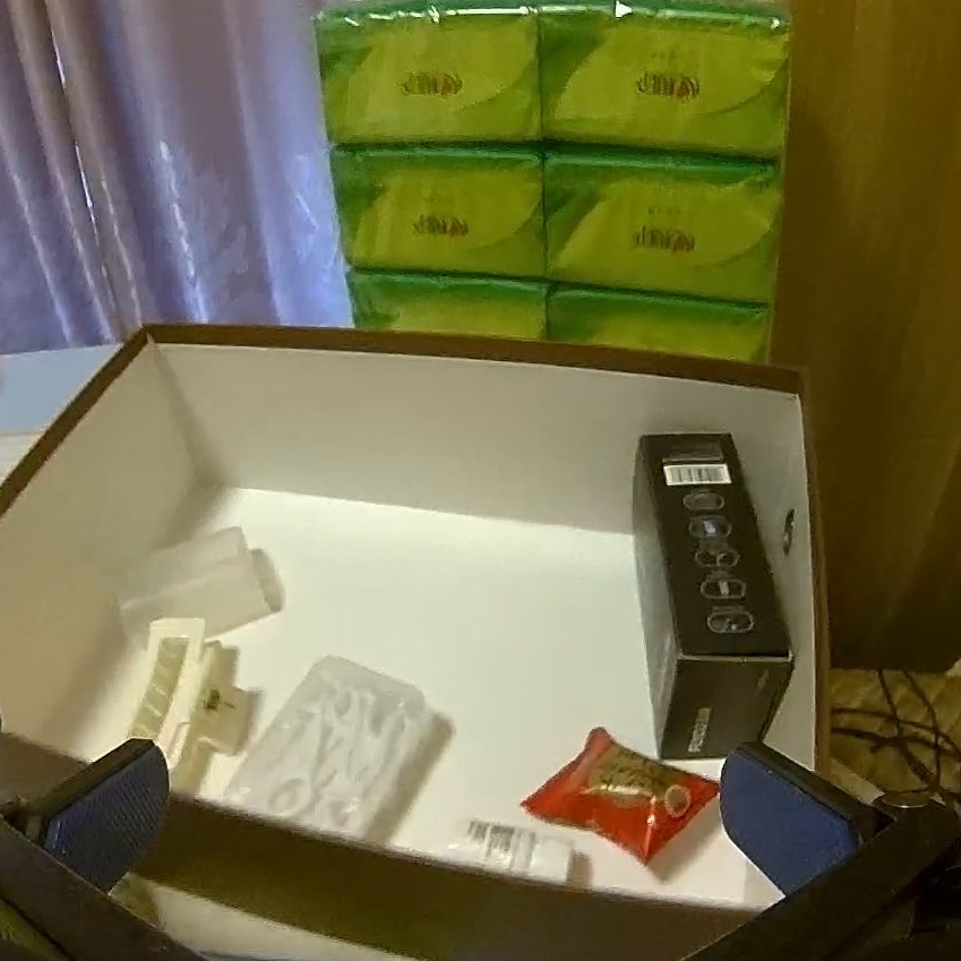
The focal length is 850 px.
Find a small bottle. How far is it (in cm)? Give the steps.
Position in the image: (532, 848)
Endpoints: (455, 838), (572, 862)
Apparent size = sqrt((572 - 455)^2 + (862 - 838)^2) = 119 px
Physical size: about 4.6 cm
Distance = focal length * physical size / apparent size = 850 * 4.6 / 119 = 32.9 cm
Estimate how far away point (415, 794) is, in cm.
35.0
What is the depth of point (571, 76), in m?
0.392
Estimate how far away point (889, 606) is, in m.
0.795
